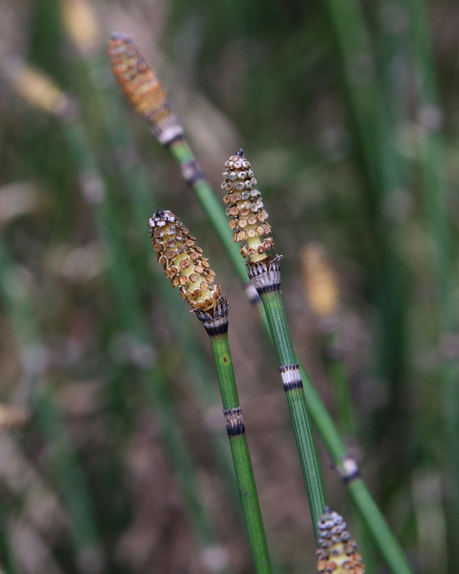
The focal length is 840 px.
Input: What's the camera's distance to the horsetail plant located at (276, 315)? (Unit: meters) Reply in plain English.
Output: Looking through the camera, the horsetail plant located at (276, 315) is about 0.138 m away.
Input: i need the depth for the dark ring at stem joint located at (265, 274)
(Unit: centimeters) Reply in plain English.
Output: The z-distance from the camera to the dark ring at stem joint located at (265, 274) is 13.7 cm.
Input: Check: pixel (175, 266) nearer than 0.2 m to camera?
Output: yes
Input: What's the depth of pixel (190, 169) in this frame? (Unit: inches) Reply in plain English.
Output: From the lens, pixel (190, 169) is about 6.5 in away.
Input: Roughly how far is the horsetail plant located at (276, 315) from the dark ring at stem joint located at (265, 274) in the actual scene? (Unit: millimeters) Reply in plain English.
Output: Between the horsetail plant located at (276, 315) and the dark ring at stem joint located at (265, 274), the distance is 7 mm.
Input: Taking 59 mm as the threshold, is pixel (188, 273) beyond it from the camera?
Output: yes
